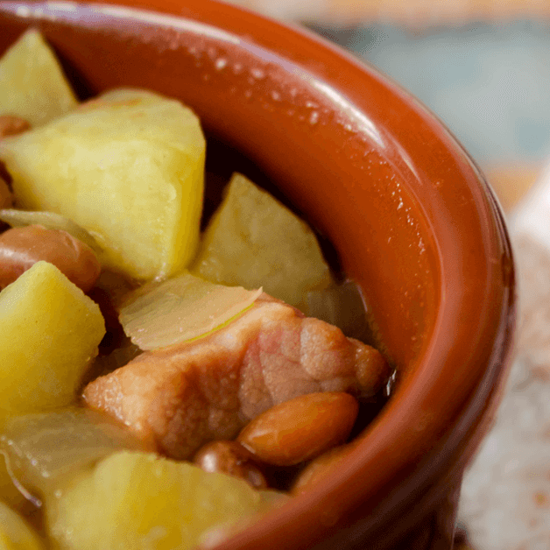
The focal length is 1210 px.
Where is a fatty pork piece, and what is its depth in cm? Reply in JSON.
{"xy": [235, 377], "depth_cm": 14.4}
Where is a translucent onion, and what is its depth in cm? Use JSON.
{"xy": [60, 445], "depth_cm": 13.4}
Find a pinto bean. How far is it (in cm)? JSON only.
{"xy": [39, 250], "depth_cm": 14.8}
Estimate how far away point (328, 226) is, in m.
0.167
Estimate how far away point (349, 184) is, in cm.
15.9
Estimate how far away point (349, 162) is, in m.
0.158
